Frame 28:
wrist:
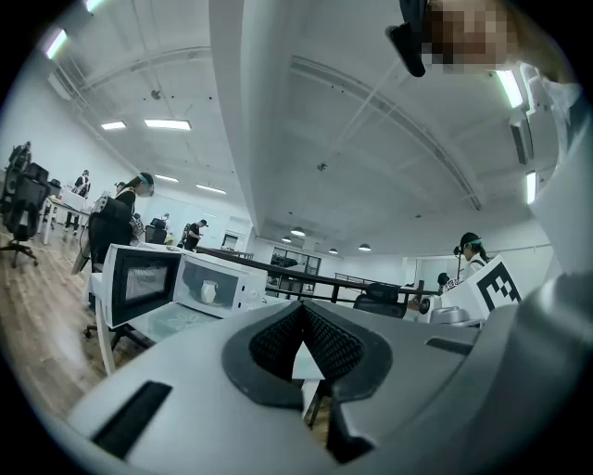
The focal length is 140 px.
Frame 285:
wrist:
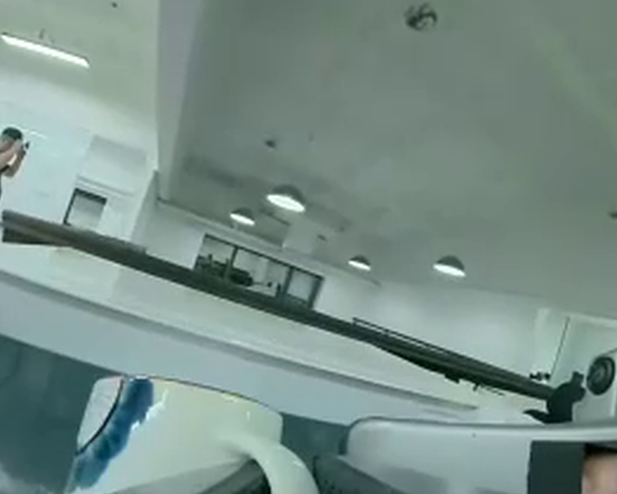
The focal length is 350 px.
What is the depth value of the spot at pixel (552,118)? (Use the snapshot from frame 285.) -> around 3.11 m
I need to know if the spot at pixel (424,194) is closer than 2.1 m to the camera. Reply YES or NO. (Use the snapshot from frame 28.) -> NO
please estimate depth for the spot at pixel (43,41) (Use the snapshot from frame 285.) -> around 3.50 m
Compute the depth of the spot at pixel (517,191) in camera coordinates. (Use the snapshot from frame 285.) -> around 4.34 m
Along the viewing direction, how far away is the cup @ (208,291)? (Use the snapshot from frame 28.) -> around 0.55 m
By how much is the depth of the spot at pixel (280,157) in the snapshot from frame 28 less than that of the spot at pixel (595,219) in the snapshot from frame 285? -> 0.99 m
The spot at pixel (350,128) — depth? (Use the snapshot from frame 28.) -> around 2.07 m
